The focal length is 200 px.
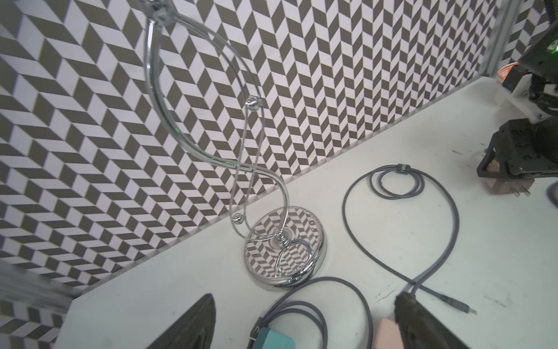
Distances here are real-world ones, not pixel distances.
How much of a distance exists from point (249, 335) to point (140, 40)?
40.1cm

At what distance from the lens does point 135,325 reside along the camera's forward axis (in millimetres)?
328

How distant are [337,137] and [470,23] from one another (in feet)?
1.278

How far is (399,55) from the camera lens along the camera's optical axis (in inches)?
16.81

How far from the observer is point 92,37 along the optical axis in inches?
9.47

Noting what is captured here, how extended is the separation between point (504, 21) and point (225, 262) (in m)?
0.840

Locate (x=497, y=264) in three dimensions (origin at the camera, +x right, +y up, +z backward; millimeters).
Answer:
(265, -94, -256)

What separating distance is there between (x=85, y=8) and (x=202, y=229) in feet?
1.160

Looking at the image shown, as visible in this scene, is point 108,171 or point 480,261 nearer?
point 480,261

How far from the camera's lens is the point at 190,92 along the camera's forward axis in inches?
12.14

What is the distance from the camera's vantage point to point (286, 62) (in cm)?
34.2

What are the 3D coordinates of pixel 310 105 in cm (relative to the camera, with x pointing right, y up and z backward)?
(3.0, 15.9, -40.5)

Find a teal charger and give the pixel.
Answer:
[278,338]

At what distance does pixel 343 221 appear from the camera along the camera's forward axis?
14.12 inches

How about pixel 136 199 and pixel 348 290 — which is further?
pixel 136 199

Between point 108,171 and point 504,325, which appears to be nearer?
point 504,325

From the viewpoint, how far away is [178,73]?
29.1 cm

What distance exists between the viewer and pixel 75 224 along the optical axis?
1.115 ft
